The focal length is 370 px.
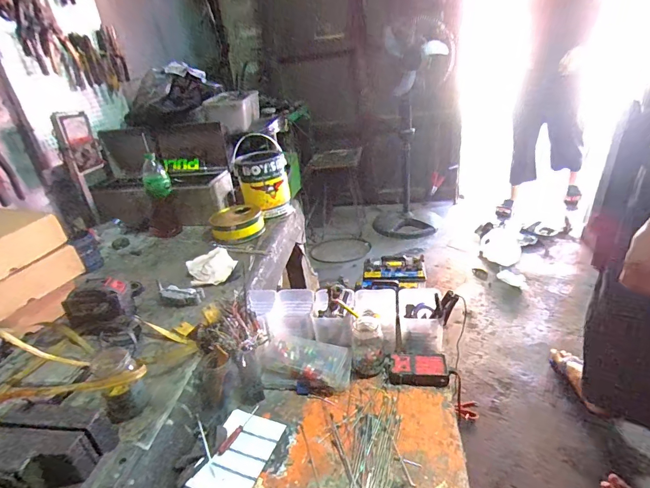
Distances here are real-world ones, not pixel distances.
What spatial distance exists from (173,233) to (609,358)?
4.067 ft

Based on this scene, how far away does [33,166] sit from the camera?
112.0cm

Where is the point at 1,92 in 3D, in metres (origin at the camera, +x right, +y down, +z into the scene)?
(-0.868, -0.406, 1.003)

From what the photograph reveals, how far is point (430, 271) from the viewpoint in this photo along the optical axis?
1878mm

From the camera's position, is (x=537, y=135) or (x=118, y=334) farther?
(x=537, y=135)

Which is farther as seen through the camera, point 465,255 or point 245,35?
point 245,35

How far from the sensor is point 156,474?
553mm

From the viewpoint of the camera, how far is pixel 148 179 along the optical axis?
1.12 m

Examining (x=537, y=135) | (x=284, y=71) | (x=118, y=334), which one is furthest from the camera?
(x=284, y=71)

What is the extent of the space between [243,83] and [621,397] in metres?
2.30

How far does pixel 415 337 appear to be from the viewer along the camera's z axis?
2.441 feet

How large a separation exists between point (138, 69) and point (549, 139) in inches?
87.34

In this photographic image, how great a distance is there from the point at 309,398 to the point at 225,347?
0.18 m

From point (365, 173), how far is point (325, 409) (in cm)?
187.4

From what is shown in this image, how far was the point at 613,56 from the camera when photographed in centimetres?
216.6

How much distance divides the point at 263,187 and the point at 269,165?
0.07 metres

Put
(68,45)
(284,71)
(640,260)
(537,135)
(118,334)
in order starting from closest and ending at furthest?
(640,260)
(118,334)
(68,45)
(537,135)
(284,71)

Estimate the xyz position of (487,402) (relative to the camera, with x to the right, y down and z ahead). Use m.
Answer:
(0.514, 0.502, 1.182)

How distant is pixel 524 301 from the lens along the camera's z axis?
1.62 metres

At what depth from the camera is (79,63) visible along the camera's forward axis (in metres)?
1.26

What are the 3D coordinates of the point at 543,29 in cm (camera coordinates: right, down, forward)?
(111.2, -109.0, 190.1)

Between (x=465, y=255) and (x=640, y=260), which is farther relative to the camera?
(x=465, y=255)

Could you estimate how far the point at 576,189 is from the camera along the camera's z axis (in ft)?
8.02
